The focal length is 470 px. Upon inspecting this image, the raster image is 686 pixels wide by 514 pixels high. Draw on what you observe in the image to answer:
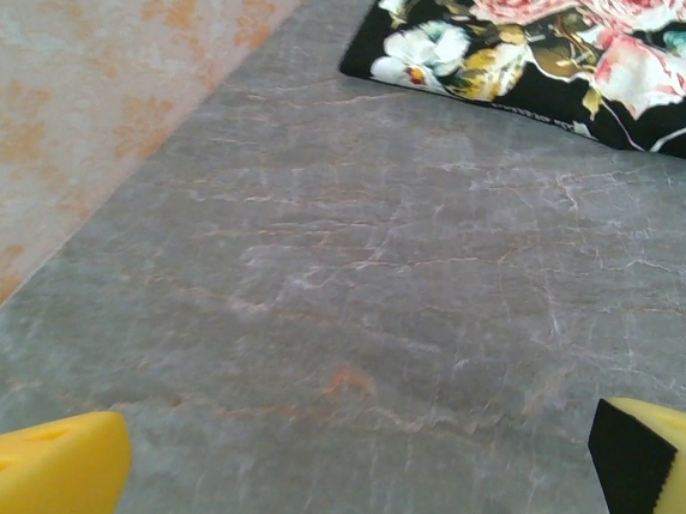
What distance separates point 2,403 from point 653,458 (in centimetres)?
23.6

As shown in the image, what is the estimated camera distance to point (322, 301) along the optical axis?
21.1 cm

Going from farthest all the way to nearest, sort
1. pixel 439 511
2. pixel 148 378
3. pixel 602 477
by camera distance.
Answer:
1. pixel 148 378
2. pixel 439 511
3. pixel 602 477

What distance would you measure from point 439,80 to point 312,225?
11.1cm

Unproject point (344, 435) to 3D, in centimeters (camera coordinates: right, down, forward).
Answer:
(0.1, 6.7, 17.8)

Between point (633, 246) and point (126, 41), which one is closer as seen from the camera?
point (633, 246)

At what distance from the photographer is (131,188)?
0.876 feet

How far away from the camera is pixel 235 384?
19.5 cm

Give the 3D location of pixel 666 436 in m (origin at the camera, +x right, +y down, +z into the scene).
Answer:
(0.051, 0.028, 0.072)

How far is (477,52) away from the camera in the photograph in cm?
25.3

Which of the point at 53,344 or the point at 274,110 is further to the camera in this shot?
the point at 274,110

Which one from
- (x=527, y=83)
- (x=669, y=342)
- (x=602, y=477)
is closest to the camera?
(x=602, y=477)

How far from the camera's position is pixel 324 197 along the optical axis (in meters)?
0.24

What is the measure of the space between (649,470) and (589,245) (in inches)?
5.93

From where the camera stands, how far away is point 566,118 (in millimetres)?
239

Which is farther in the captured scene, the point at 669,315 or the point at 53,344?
the point at 53,344

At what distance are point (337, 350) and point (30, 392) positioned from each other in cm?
13.4

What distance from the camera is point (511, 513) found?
0.16 m

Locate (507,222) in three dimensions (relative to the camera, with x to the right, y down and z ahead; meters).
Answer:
(0.078, -0.017, 0.221)

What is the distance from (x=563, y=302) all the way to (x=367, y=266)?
0.09 m

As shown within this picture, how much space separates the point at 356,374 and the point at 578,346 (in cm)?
8.9

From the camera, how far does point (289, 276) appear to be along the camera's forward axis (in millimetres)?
221

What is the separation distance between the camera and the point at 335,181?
9.84 inches
